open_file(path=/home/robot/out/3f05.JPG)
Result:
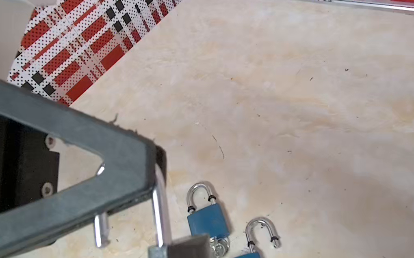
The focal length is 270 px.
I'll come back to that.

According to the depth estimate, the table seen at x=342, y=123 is 367 millimetres from the camera.
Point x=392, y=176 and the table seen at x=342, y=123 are 85 millimetres apart.
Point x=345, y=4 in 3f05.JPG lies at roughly 513 millimetres from the camera.
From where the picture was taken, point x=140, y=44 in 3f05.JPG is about 669 millimetres away.
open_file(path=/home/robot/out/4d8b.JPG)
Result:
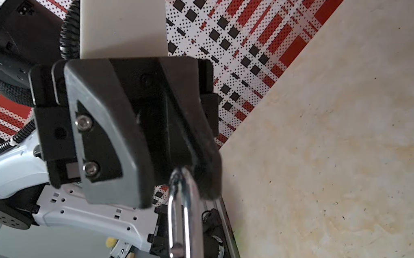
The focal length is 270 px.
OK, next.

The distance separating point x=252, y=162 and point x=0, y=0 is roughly 604 millimetres.
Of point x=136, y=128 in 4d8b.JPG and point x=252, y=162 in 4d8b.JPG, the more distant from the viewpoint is point x=252, y=162 in 4d8b.JPG.
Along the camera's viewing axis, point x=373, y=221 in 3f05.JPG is 287 millimetres out.
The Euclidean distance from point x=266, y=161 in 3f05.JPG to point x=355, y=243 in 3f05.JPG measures 131 millimetres.
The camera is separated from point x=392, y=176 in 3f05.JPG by 309 millimetres.
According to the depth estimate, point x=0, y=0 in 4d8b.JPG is 545 millimetres from the camera.
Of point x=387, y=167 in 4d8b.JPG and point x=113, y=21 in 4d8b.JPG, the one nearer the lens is point x=113, y=21 in 4d8b.JPG.
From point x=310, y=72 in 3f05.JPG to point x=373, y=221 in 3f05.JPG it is 228 millimetres.
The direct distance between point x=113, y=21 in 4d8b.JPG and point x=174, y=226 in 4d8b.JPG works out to 106 millimetres.
